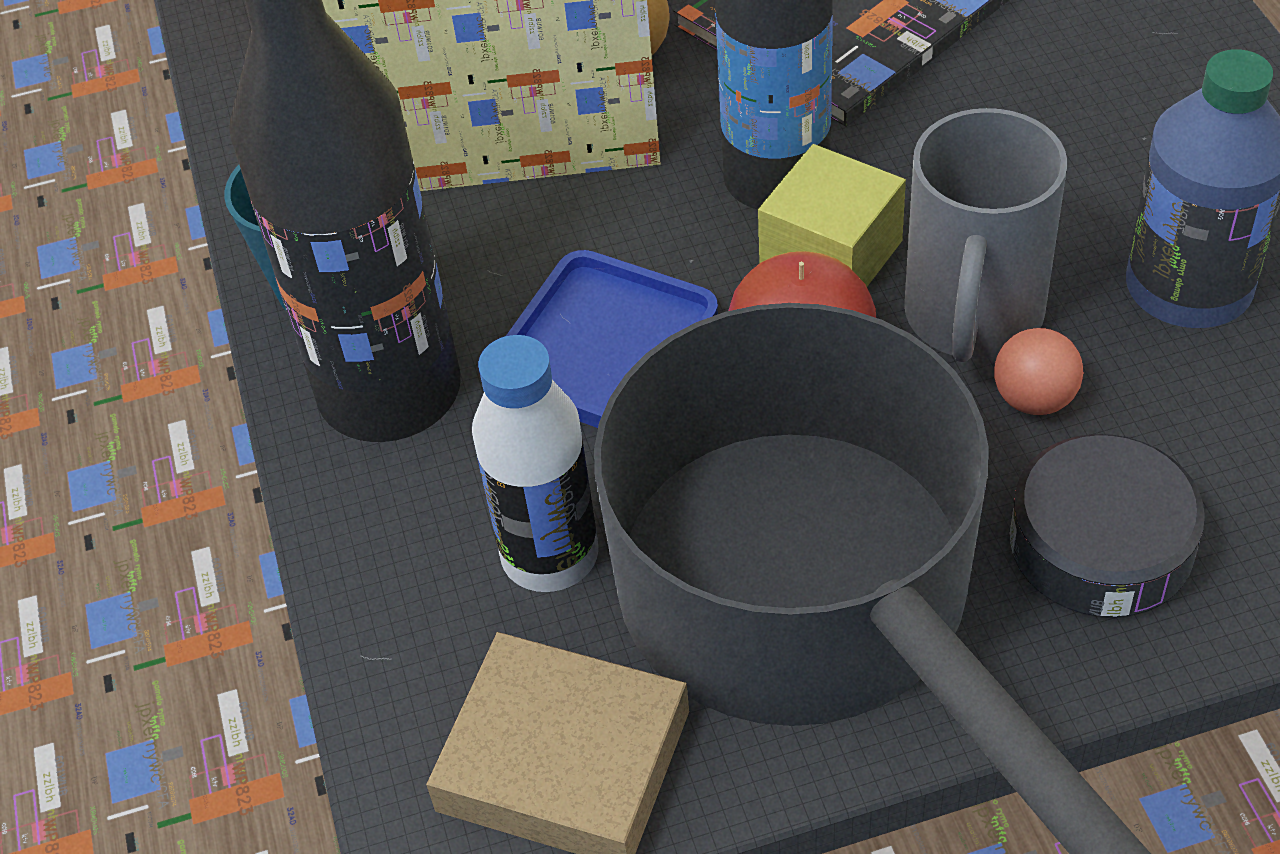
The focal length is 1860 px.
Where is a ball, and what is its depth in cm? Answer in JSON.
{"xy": [1038, 371], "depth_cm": 89.4}
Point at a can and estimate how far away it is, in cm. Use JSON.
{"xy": [1106, 525], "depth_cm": 83.9}
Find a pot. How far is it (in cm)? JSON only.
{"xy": [811, 514], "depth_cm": 89.2}
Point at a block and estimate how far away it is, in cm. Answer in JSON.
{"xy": [835, 212], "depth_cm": 95.7}
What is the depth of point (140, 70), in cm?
260.9
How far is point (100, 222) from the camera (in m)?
2.422
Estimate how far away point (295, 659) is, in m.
1.980
